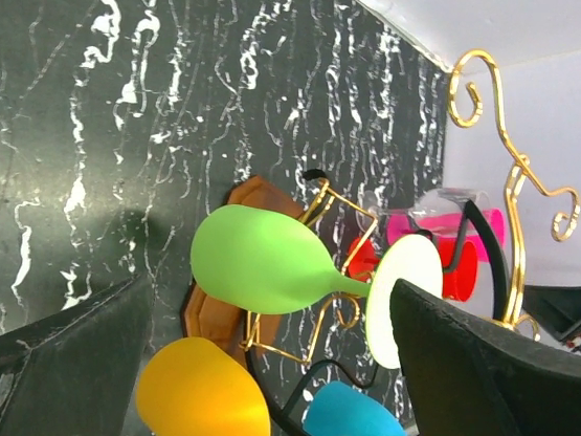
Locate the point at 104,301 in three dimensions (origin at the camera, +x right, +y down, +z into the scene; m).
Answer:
(-0.051, 0.023, 0.109)

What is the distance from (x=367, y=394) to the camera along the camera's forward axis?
0.688 metres

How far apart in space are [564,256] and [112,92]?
0.769 meters

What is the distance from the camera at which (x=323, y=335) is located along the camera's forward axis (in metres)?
0.598

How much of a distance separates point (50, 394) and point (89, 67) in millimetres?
350

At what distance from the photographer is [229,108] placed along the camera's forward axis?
470mm

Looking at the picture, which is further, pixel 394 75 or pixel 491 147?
pixel 491 147

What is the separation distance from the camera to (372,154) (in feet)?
2.230

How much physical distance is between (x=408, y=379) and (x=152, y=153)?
1.133 feet

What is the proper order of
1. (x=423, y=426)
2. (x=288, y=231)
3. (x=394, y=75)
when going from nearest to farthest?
(x=423, y=426), (x=288, y=231), (x=394, y=75)

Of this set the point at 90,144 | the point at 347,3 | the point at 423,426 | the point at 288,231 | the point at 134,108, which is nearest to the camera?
the point at 423,426

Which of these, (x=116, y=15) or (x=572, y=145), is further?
(x=572, y=145)

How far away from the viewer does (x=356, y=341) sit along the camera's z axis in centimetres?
65.7

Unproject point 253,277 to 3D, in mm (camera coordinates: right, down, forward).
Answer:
(-25, 40, 276)

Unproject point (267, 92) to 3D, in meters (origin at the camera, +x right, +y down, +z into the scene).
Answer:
(-0.029, -0.154, 0.511)

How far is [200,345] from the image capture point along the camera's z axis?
32.1 cm

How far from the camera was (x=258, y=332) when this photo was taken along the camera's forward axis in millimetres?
467

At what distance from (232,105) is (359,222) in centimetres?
28.9

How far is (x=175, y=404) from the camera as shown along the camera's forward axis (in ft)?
0.891

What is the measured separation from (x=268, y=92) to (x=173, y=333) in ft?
1.003

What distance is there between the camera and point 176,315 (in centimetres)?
42.2

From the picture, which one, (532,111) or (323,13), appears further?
(532,111)

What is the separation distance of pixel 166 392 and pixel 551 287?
1.448 ft
